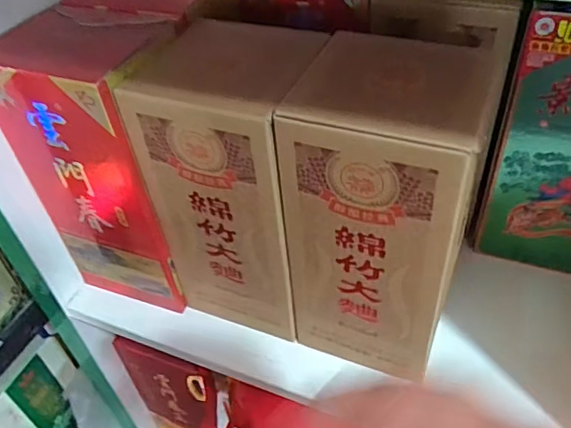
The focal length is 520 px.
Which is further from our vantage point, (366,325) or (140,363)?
(140,363)

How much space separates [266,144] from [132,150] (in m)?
0.12

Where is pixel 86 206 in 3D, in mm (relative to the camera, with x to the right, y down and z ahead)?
(-185, -7, 487)

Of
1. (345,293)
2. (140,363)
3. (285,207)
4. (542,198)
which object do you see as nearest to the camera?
(285,207)

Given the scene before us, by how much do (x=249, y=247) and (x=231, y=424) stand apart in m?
0.23

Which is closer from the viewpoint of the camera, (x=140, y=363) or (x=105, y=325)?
(x=105, y=325)

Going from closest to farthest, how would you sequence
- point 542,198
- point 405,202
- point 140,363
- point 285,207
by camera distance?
point 405,202 < point 285,207 < point 542,198 < point 140,363

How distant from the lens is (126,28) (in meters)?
0.44

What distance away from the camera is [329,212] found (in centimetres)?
37.7

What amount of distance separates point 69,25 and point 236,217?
217mm

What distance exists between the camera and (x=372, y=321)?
444 millimetres

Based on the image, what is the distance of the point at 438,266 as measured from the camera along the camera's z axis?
1.213 ft

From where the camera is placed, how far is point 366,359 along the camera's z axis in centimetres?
48.7

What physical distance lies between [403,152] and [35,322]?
0.55m

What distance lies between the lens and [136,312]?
1.851 ft

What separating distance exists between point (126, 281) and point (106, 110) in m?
0.24

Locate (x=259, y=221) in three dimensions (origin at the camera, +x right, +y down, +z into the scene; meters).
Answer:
(-0.020, 0.006, 0.413)

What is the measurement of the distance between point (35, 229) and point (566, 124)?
1.659 feet

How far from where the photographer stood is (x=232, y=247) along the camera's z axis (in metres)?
0.46

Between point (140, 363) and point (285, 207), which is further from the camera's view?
point (140, 363)

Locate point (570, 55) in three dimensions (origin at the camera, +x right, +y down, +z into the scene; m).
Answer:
(0.223, -0.124, 0.411)

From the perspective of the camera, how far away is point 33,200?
20.13 inches

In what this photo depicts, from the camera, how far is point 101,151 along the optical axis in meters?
0.43
